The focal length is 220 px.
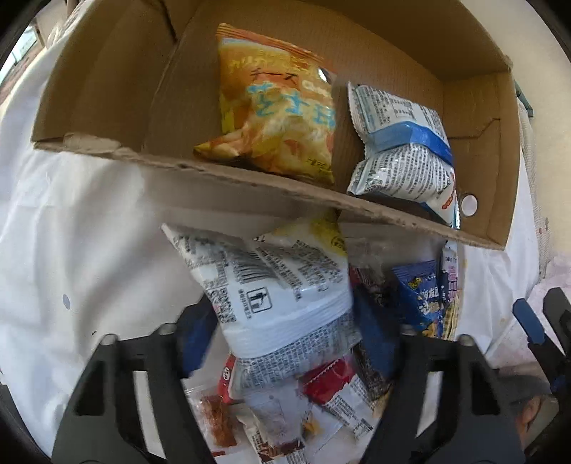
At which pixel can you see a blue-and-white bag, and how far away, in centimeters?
[403, 150], 12.0 centimeters

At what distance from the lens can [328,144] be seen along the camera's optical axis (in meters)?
0.115

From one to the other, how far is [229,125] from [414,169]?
0.118m

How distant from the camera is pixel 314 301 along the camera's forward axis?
80 millimetres

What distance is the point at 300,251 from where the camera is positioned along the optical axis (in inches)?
3.77

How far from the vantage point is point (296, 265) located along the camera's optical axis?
0.087 meters

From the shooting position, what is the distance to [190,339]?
0.228 ft

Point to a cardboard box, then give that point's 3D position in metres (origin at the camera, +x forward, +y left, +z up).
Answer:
(249,182), at (0.054, 0.009, 0.012)

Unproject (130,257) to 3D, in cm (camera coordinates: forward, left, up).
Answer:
(10.5, 9.3, -1.7)

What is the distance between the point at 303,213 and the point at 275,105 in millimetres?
73

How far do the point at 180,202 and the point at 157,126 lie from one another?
0.186 feet

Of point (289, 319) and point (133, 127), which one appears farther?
point (133, 127)

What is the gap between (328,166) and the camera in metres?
0.124

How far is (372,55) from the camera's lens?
0.143 meters

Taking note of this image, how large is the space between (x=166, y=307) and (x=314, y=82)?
6.14 inches

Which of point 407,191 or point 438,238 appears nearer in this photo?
point 407,191

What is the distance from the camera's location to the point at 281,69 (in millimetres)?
96

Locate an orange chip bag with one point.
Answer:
(278,106)

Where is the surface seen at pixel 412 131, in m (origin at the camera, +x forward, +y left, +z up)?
(0.117, -0.083, 0.064)

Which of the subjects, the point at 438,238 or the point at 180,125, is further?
the point at 438,238

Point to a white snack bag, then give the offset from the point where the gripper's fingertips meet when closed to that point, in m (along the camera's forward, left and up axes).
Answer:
(278,285), offset (-0.053, 0.003, 0.014)
